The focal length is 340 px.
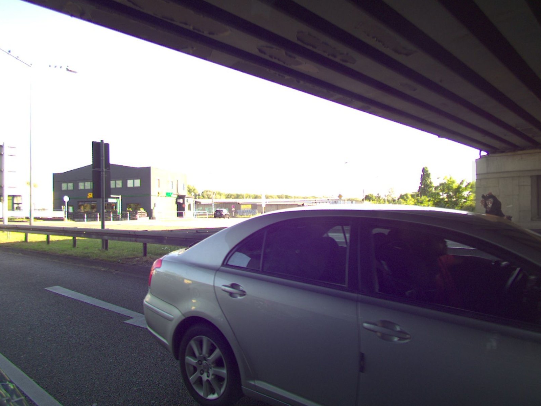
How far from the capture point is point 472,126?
17086mm

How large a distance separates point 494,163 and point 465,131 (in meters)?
6.96

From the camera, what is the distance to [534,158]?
20.3 meters

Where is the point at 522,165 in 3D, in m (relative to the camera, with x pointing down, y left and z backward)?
(-2.14, -14.96, -20.62)

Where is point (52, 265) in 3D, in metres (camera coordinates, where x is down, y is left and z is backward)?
(1.65, 5.97, -9.02)

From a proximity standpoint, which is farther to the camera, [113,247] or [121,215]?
[121,215]

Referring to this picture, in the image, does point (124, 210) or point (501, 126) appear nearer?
point (501, 126)

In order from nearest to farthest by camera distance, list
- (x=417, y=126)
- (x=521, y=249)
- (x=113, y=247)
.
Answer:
1. (x=521, y=249)
2. (x=113, y=247)
3. (x=417, y=126)

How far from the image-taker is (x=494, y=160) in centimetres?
2148

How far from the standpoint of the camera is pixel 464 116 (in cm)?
1397

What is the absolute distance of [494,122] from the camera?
15055 millimetres

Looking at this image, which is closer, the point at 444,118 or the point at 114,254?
the point at 114,254

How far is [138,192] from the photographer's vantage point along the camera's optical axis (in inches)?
1873

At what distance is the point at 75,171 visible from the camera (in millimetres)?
50815

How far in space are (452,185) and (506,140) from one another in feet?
102

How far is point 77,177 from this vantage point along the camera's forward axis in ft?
165

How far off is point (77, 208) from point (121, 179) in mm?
9017

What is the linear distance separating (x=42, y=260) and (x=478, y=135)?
1954cm

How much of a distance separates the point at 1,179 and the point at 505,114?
2693 centimetres

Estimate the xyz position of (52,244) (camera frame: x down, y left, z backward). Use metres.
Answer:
(1.62, 8.72, -13.16)

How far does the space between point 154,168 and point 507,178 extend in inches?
1622

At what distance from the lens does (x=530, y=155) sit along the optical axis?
2042 cm

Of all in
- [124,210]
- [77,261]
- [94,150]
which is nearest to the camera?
[77,261]
